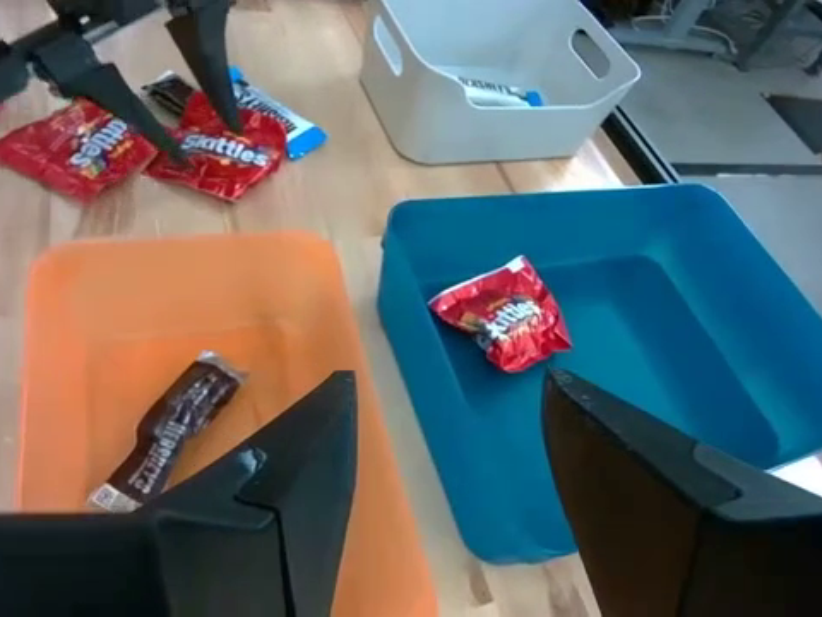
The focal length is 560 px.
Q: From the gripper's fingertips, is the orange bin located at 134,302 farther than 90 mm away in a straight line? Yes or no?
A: yes
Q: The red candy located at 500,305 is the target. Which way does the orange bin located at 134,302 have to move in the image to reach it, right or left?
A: right
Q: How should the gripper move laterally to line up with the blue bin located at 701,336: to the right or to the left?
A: right
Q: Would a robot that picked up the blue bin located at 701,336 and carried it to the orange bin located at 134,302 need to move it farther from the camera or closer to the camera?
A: closer
